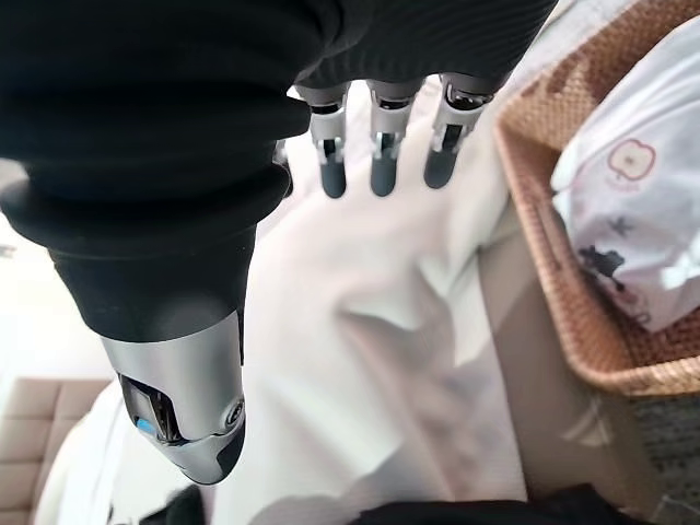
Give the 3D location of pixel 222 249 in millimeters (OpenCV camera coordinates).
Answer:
(-21, -5, 63)

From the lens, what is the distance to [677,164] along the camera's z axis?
0.779 feet

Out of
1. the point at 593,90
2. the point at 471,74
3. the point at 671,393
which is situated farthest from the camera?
the point at 593,90

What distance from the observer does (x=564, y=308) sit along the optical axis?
0.287 metres

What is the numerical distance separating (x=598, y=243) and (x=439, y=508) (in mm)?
253

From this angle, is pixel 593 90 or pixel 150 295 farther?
pixel 593 90

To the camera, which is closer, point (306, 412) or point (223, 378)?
point (223, 378)

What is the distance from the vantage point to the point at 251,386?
29.8cm

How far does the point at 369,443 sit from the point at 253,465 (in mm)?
93

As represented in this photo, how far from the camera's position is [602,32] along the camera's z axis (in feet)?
0.981

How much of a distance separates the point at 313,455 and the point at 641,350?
298 mm

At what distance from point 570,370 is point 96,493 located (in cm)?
103.2

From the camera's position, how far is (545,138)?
381 millimetres

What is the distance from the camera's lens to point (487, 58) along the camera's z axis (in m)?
0.094

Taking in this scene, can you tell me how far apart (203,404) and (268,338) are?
23.7 cm

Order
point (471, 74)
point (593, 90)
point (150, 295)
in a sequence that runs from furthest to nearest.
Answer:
point (593, 90) > point (471, 74) > point (150, 295)

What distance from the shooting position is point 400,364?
30.3 centimetres

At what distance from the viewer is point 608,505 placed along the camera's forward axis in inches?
9.30

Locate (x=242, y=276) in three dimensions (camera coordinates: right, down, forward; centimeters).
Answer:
(-2.0, 0.0, 7.2)

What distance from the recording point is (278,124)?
0.197ft

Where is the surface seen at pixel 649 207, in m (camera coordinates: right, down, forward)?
(0.235, -0.053, 0.260)

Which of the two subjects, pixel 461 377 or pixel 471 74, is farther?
pixel 461 377

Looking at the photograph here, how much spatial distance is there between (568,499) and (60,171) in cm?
32.6
